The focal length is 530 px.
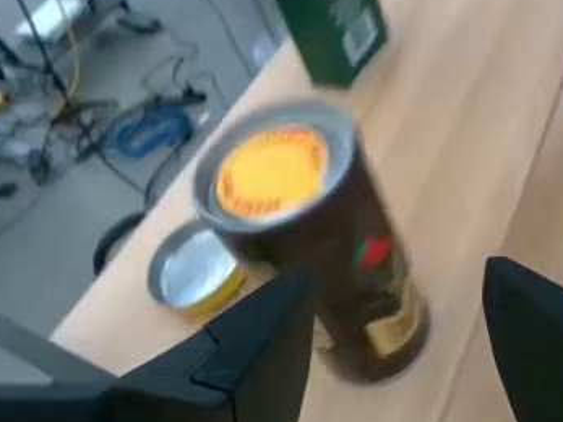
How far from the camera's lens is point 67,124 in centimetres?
232.4

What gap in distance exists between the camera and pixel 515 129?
24.8cm

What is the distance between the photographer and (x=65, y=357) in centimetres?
23.4

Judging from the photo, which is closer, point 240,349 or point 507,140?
point 240,349

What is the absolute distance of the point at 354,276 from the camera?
15.0 cm

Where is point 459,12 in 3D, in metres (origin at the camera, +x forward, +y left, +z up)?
(0.323, -0.115, 0.129)

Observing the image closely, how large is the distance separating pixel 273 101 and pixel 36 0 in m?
2.995

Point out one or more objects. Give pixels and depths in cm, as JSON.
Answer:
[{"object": "green tin", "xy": [331, 4], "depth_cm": 28.6}, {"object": "small flat round tin", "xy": [197, 270], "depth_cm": 26.0}]

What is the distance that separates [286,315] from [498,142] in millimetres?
204

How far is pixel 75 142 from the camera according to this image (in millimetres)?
2212

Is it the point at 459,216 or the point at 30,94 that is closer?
the point at 459,216

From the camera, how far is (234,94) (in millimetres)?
2004

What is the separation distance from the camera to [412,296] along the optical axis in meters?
0.185

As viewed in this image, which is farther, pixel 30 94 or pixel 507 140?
pixel 30 94

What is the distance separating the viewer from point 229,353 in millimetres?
69

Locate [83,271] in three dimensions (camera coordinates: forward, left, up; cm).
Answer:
(170.8, 59.5, -18.5)

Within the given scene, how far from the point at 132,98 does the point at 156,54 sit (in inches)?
11.85
